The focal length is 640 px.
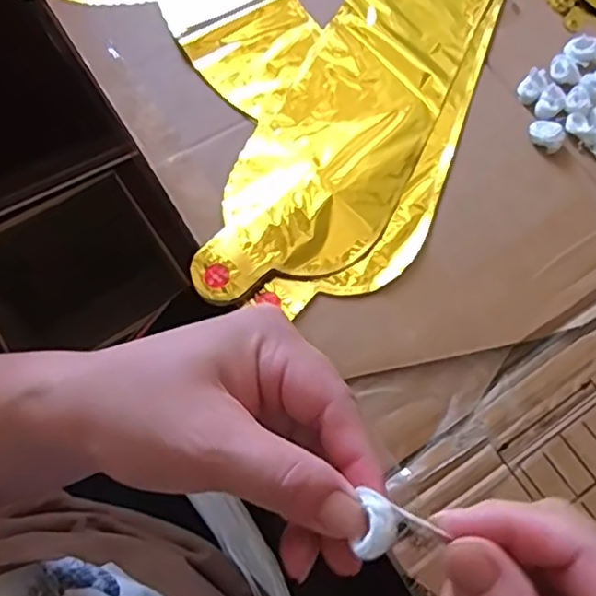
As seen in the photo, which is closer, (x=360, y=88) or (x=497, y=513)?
(x=497, y=513)

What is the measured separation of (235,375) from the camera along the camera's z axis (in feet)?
0.725

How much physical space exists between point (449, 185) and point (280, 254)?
0.125 m

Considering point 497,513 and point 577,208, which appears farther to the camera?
point 577,208

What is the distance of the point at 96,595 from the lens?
32.0 cm

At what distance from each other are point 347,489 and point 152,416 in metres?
0.068

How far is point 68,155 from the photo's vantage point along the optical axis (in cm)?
130.3

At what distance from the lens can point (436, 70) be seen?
462 millimetres

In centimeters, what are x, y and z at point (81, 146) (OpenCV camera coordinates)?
(-44.0, -30.9, 130.0)

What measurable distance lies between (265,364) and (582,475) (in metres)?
0.235

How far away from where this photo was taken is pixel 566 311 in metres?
0.397

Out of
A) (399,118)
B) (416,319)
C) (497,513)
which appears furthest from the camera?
(399,118)

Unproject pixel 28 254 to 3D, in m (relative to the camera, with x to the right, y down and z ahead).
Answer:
(-0.407, -0.066, 0.974)

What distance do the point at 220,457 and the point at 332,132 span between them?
29.1 centimetres

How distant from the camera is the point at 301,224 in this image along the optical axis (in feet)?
1.339

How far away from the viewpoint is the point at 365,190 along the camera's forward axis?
1.377 ft

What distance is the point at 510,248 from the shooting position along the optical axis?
1.357ft

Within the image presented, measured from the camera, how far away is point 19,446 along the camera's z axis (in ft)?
0.819

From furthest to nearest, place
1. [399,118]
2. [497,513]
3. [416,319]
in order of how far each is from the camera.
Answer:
[399,118] > [416,319] > [497,513]

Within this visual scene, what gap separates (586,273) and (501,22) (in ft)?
0.700

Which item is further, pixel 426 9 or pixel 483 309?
pixel 426 9

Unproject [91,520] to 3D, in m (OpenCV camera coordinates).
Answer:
(-0.147, 0.158, 0.470)
